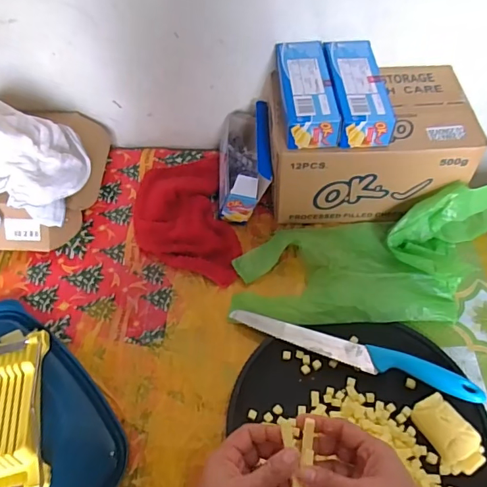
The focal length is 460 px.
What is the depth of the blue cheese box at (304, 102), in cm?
64.2
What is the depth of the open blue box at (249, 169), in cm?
73.3
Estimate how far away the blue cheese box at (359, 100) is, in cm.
64.1
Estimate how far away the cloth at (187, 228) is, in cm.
71.9
